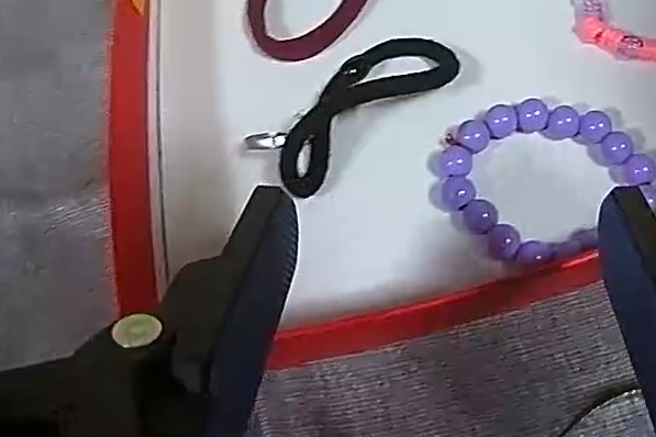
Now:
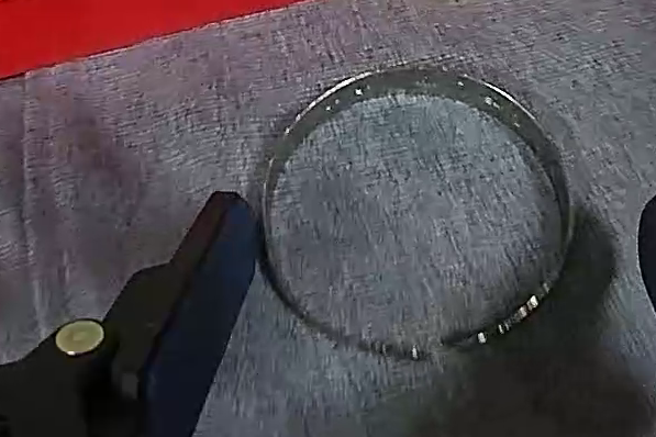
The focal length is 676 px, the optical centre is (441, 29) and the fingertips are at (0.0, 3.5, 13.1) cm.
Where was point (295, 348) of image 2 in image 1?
out of view
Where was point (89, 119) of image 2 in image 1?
[334, 429]
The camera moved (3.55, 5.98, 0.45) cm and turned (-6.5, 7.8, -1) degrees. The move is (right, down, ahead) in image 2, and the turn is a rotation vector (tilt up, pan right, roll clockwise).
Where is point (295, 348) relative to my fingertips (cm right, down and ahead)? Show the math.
Match in image 1: out of view, so can't triangulate
Depth ~ 11.5 cm
Right of the camera ~ -2.8 cm
Down from the camera ~ 6.0 cm
From the fingertips = (right, down, depth) - fingertips = (-2.8, 6.0, 11.5) - (0.0, 3.5, 13.1) = (-2.8, 2.5, -1.6) cm
Is that point where the fingertips would close? no
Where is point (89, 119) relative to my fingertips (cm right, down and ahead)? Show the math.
Match in image 1: (334, 429)
Lens distortion: too large to triangulate
Depth ~ 14.1 cm
Right of the camera ~ -8.2 cm
Down from the camera ~ 2.1 cm
From the fingertips = (right, down, depth) - fingertips = (-8.2, 2.1, 14.1) - (0.0, 3.5, 13.1) = (-8.2, -1.4, 1.0) cm
Is that point where the fingertips would close? no
